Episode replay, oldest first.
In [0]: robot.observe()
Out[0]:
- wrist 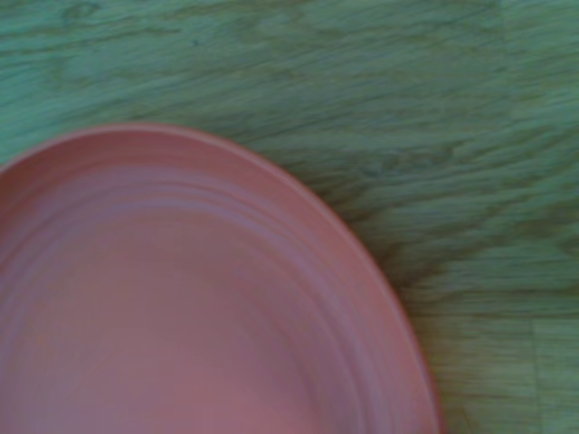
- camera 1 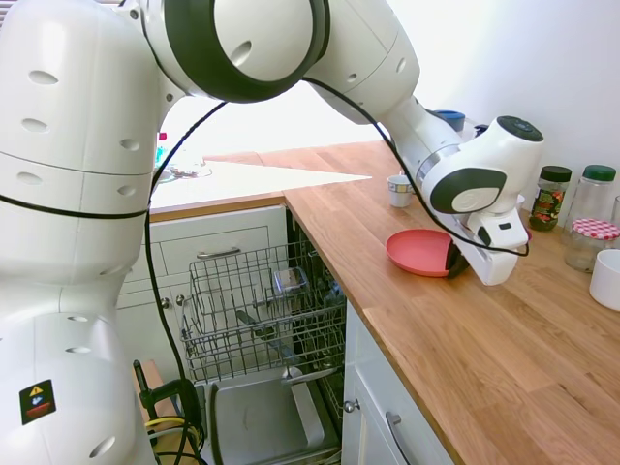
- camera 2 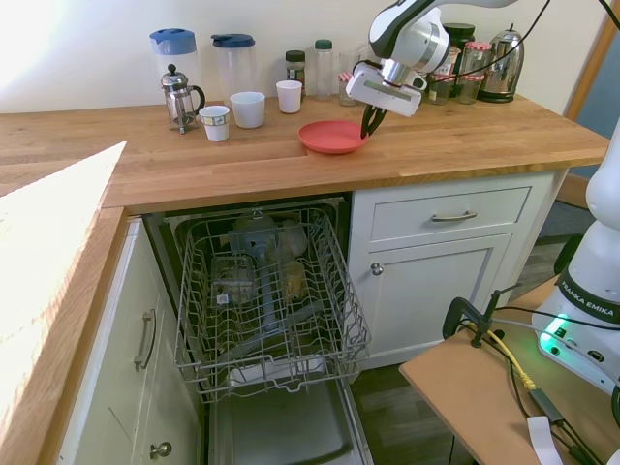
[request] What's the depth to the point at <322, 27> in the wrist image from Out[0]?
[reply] 186 millimeters.
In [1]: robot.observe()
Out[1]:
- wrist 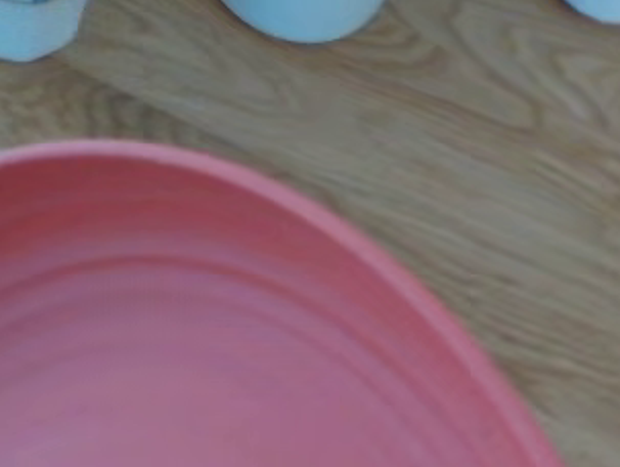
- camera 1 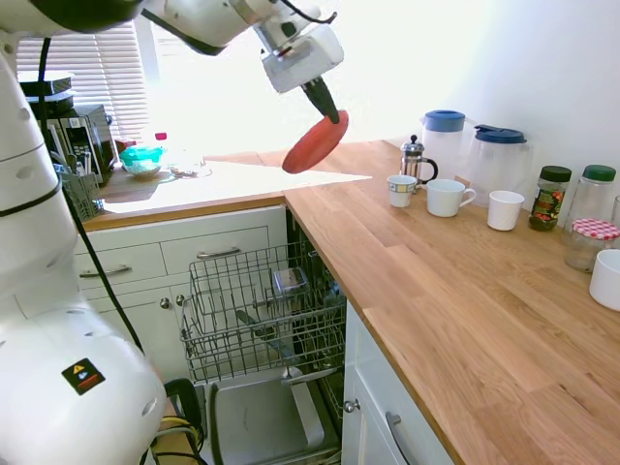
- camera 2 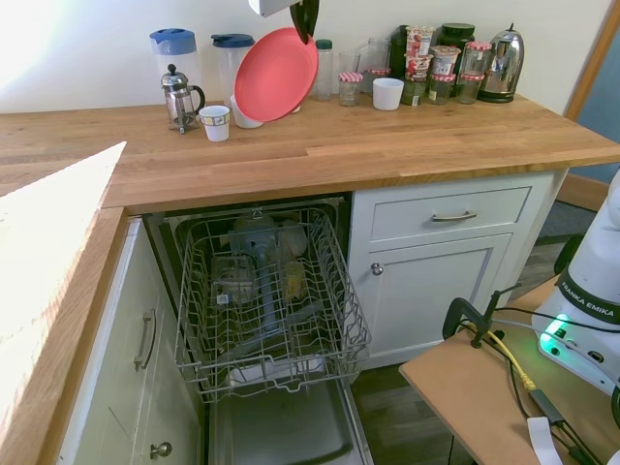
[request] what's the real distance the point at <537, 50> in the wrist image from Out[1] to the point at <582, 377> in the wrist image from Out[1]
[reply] 173 millimeters.
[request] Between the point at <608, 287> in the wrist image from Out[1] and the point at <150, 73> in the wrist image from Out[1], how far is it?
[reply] 228 millimeters.
